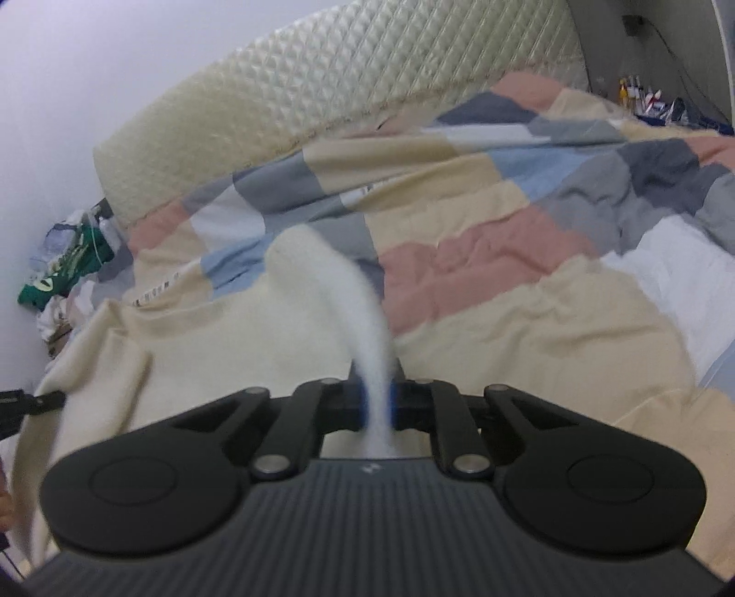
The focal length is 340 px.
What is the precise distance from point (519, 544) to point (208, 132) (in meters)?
1.183

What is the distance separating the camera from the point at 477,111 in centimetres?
68.5

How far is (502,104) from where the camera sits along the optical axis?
66.5 centimetres

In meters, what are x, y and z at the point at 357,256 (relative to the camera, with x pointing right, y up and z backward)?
(-0.022, 0.038, -0.467)

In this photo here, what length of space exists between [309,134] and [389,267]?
0.738 meters

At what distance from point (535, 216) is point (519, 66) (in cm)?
79.4

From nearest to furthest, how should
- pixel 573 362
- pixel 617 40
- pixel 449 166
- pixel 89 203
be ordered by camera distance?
pixel 573 362
pixel 449 166
pixel 617 40
pixel 89 203

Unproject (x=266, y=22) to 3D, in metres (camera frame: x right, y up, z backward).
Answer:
(-0.350, 0.859, -0.837)

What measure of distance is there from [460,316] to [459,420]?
247mm

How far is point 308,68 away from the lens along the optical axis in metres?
0.876

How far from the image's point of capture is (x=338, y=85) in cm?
90.3

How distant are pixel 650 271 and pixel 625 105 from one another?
1.059 meters

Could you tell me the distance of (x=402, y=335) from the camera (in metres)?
0.320

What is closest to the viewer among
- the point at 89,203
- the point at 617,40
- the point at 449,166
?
the point at 449,166

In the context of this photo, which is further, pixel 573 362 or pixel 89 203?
pixel 89 203

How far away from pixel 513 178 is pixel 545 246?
20.4 cm

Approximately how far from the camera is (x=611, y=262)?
11.00 inches

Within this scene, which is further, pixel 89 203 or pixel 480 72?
pixel 89 203

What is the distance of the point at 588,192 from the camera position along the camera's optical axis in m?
0.394

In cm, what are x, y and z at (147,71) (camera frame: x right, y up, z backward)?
(-82.4, 77.6, -85.7)

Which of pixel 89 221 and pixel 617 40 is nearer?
pixel 617 40

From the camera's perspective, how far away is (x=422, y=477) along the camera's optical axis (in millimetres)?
54

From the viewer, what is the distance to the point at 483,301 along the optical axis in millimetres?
317
